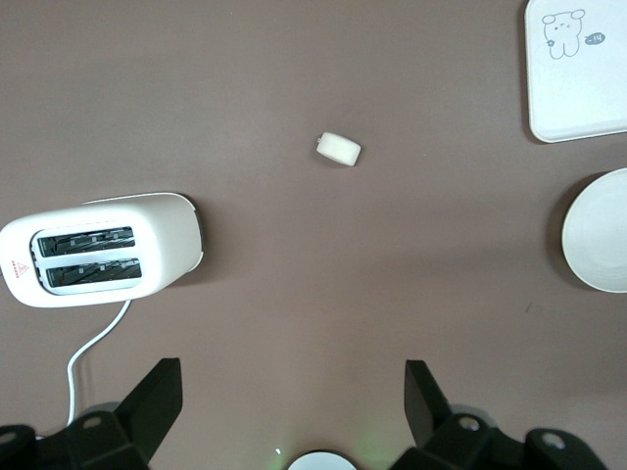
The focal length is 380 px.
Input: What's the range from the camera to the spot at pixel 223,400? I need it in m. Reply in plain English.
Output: Along the camera's viewing axis, the spot at pixel 223,400 is 0.695 metres out.
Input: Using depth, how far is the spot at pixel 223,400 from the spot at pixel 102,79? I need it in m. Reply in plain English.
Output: Going straight from the spot at pixel 223,400 to the spot at pixel 102,79 covers 0.585 metres.
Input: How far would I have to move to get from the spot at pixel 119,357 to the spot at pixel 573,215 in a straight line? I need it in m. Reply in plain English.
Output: The spot at pixel 573,215 lies at a distance from the spot at pixel 119,357 of about 0.817 metres.
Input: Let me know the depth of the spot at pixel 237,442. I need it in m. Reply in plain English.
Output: From the lens, the spot at pixel 237,442 is about 0.709 metres away.
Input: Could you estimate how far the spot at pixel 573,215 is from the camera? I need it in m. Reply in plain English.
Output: Seen from the camera, the spot at pixel 573,215 lies at a depth of 0.604 metres.
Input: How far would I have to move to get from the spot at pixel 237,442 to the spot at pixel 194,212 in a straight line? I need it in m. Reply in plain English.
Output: The straight-line distance between the spot at pixel 237,442 and the spot at pixel 194,212 is 0.438 metres.
